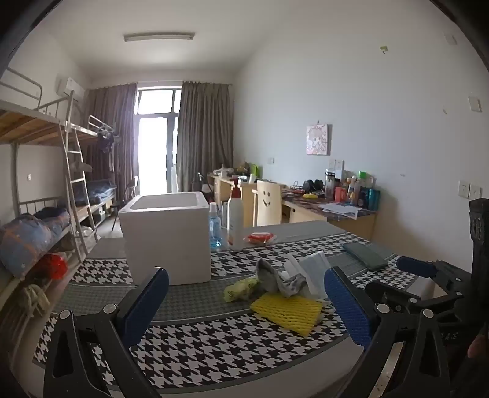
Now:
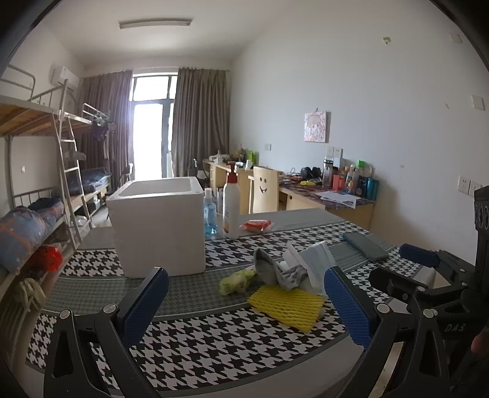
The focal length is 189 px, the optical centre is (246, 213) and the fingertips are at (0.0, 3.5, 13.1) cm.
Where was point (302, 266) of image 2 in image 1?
[301, 275]
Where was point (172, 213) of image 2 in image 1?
[178, 226]
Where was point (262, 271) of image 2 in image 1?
[264, 280]
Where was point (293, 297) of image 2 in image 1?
[293, 303]
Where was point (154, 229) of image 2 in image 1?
[162, 240]
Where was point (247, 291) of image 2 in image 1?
[250, 298]
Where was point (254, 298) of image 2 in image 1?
[257, 304]
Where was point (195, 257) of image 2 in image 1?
[201, 268]
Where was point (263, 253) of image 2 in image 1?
[265, 263]
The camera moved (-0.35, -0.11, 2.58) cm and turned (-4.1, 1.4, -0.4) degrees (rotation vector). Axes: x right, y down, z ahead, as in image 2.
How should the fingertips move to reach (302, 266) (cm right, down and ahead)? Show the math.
Match in image 1: (301, 275)
Lens distortion: small
Without the rotation = (301, 275) rotated by (4.1, -1.4, 0.4) degrees = (295, 260)
Parallax in x = 295 - 302 = -7 px, too small to triangulate
Estimated depth ≈ 30.6 cm
Right of the camera ≈ 9.8 cm
Down from the camera ≈ 9.2 cm
Offset = (right, down, depth) - fingertips = (9.8, 9.2, 30.6) - (0.0, 3.5, 13.1) = (9.8, 5.7, 17.5) cm
Would closing now pinch that exact spot? no
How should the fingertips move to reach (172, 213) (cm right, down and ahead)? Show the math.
Match in image 1: (178, 226)
Lens distortion: small
Without the rotation = (178, 226) rotated by (4.1, -1.4, 0.4) degrees = (173, 212)
Parallax in x = 173 - 172 = 1 px, too small to triangulate
Estimated depth ≈ 29.3 cm
Right of the camera ≈ -12.0 cm
Down from the camera ≈ 0.0 cm
Offset = (right, down, depth) - fingertips = (-12.0, 0.0, 29.3) - (0.0, 3.5, 13.1) = (-12.0, -3.5, 16.2) cm
Would closing now pinch that exact spot? no
